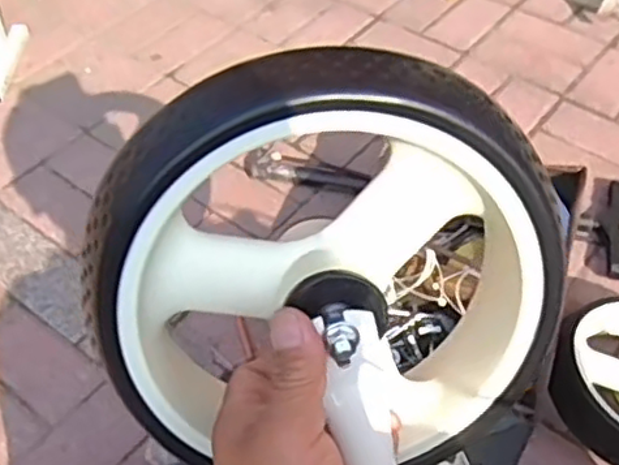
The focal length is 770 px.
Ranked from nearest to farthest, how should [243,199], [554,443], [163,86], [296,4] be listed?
[554,443], [243,199], [163,86], [296,4]

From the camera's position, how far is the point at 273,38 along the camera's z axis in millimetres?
1460

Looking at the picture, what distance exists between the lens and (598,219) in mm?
1168

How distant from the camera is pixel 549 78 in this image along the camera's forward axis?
55.29 inches

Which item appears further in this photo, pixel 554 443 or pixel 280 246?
pixel 554 443

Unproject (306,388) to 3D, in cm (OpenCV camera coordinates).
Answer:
(-0.1, 6.8, 33.2)

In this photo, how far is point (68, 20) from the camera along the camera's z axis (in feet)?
4.874

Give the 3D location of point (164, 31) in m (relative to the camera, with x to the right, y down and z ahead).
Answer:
(-0.278, -0.384, 1.475)

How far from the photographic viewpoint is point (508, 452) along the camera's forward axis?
893mm

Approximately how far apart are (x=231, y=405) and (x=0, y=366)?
0.750 m

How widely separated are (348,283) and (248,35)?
1179 mm

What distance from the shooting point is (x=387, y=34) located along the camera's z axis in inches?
58.53

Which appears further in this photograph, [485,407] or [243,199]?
[243,199]

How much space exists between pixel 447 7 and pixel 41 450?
1108mm

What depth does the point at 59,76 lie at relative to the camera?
1.381 m

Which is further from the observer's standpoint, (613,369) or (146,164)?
(613,369)

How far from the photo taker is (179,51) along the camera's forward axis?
1.437 m

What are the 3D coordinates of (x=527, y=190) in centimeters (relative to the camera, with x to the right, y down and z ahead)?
(10.1, -1.9, 36.2)

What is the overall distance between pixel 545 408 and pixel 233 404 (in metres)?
0.728

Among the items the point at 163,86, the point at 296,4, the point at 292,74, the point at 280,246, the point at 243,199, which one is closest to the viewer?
the point at 292,74

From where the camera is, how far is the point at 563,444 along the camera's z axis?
3.126ft

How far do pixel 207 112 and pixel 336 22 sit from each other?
4.009 ft

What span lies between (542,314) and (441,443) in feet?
0.299
